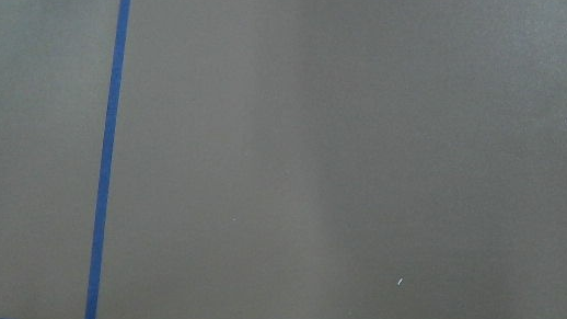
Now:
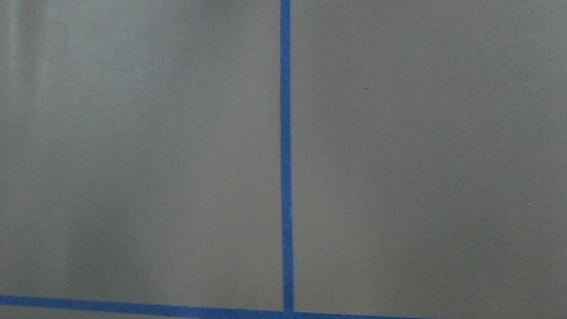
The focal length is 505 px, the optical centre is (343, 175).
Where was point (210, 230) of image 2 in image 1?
[21, 235]
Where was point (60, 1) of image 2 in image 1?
out of view
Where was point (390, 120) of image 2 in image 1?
[212, 135]
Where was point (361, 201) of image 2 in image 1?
[174, 217]
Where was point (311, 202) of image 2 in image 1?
[125, 214]
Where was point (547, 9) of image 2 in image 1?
[371, 39]
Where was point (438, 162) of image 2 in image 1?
[252, 184]
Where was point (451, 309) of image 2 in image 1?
out of view
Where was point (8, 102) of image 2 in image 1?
out of view
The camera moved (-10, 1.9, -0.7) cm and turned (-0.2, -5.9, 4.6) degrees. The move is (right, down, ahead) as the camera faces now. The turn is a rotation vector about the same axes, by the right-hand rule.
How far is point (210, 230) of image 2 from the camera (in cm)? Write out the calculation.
In image 1: (21, 235)
Lens distortion: small
Corrected for the turn = (21, 235) rotated by (0.2, 5.9, -4.6) degrees = (95, 252)
Parallax in x = 95 - 210 = -115 px
Pixels from centre = 95 - 343 = -248 px
Depth = (focal length * move right - pixels from centre * move ahead) / parallax = (505 * (-10) - (-248) * (-0.7)) / (-115) = (-5050 - 173.6) / (-115) = -5223.6 / (-115) = 45.4 cm
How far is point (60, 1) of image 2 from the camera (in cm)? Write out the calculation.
In image 1: out of view, so can't triangulate
Estimated depth ~ 55.9 cm
